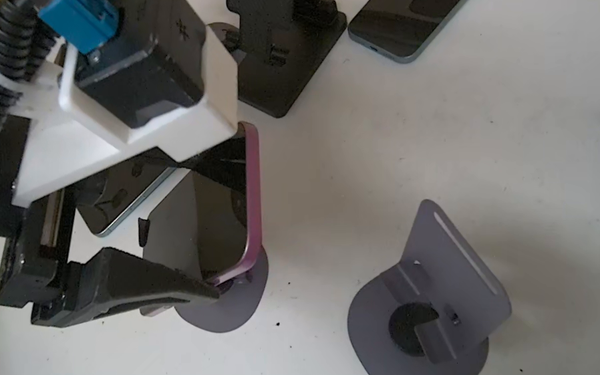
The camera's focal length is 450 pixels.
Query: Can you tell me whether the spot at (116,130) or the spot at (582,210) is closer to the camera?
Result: Pretty sure it's the spot at (116,130).
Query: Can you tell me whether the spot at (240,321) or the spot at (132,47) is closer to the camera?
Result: Pretty sure it's the spot at (132,47).
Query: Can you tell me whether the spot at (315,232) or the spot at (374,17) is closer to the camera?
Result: Pretty sure it's the spot at (315,232).
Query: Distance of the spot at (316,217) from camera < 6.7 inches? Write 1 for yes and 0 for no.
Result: 0
